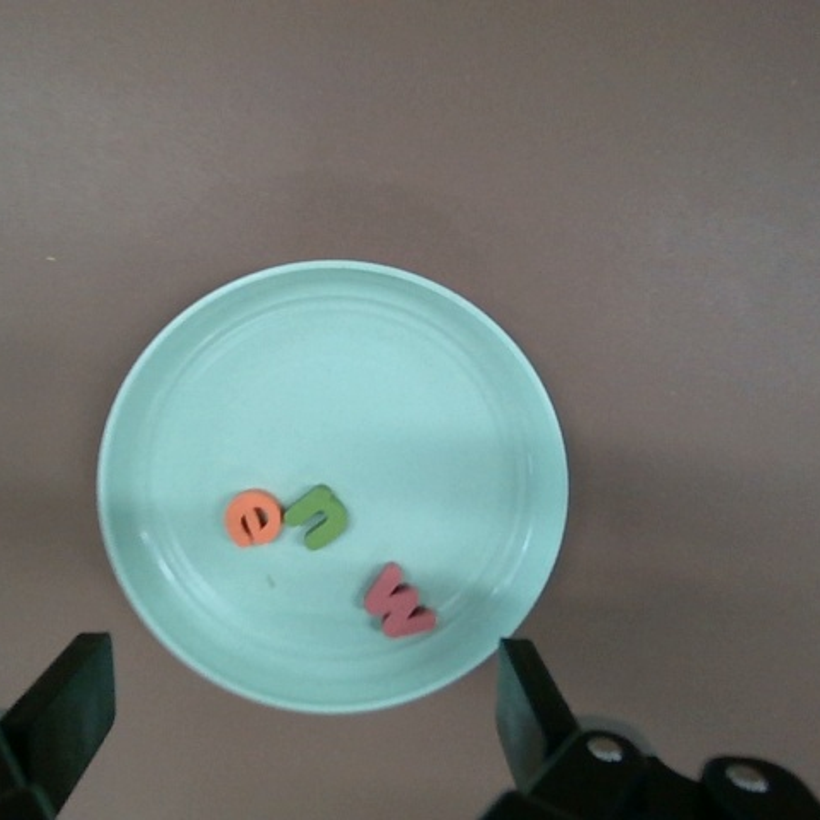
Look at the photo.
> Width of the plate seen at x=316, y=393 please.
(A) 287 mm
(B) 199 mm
B
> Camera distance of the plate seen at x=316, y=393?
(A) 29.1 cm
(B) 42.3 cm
A
